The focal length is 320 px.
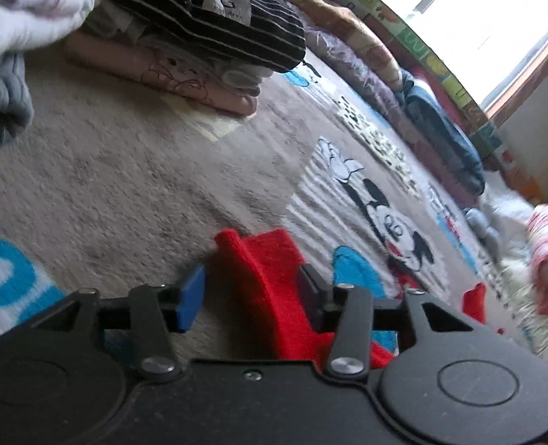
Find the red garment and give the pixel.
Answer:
[269, 286]

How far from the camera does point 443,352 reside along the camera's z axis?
0.064 m

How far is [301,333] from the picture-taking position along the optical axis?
0.153 meters

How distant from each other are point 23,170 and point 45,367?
112 millimetres

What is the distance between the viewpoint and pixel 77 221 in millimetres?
128

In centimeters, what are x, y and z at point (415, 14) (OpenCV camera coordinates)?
(78.0, -108.0, 131.6)

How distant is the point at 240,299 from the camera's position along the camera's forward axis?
0.166 metres

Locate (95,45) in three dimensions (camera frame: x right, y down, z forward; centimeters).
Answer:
(-13.4, -13.2, 18.7)

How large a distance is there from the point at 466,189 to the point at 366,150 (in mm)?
889

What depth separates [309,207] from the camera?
28.8 centimetres

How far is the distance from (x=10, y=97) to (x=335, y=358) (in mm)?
144

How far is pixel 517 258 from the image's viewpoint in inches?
41.89

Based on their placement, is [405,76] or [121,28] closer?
[121,28]

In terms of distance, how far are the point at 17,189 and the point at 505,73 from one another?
214.4 centimetres

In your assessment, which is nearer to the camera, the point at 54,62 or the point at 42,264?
the point at 42,264

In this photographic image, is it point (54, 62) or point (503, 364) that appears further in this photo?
point (54, 62)

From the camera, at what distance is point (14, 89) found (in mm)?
90

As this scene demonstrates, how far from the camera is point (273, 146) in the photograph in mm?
322
